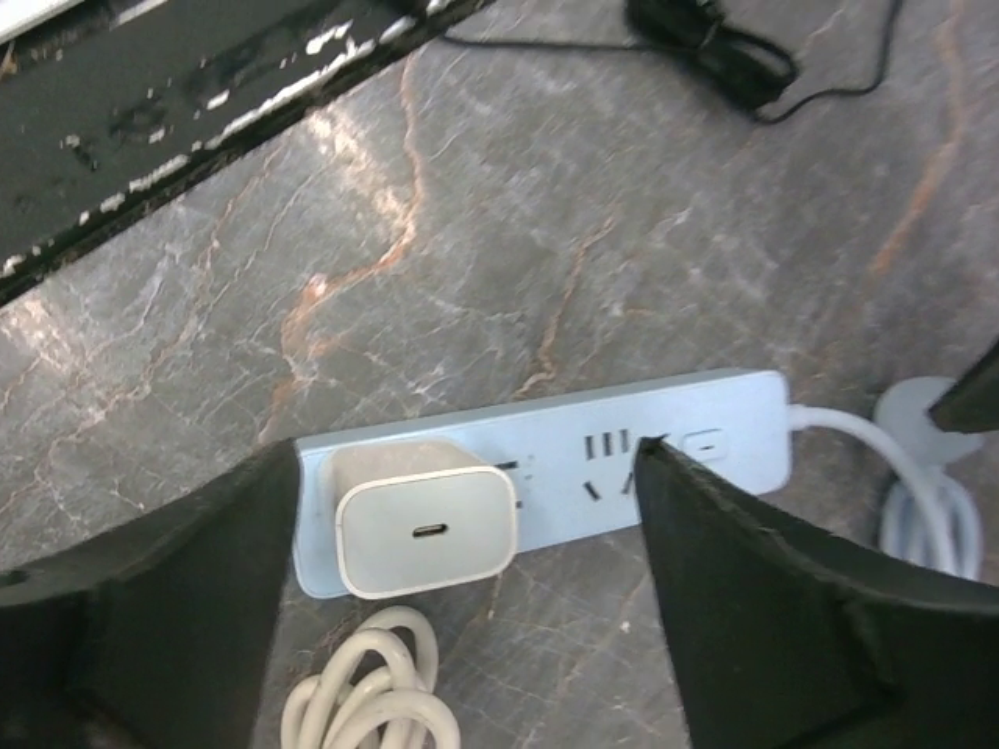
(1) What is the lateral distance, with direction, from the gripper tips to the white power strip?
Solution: right: 2.9 centimetres
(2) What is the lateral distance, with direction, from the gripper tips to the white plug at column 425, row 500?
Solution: left: 1.0 centimetres
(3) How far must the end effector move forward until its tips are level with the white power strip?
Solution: about 3.6 centimetres
